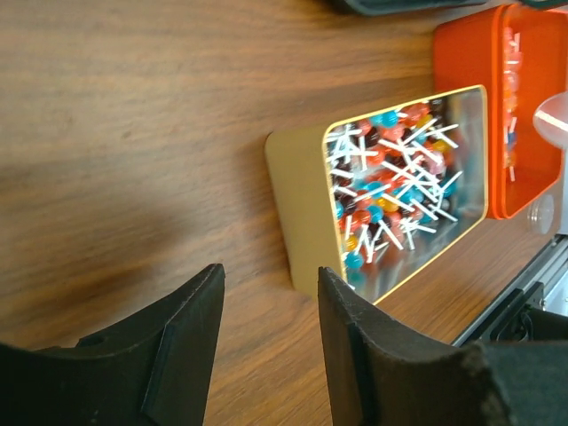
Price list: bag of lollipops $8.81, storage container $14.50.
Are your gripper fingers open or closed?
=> Open.
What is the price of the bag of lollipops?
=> The bag of lollipops costs $8.81.
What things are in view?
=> Gold tin, lollipops, orange container, translucent object, dark objects at the edges, black gripper fingers, wooden surface.
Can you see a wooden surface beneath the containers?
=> Yes, there is one.
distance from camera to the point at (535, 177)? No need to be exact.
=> It's 17 inches away.
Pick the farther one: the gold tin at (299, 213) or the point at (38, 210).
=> The gold tin at (299, 213) is more distant.
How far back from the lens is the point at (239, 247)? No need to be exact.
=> That's 8 inches.
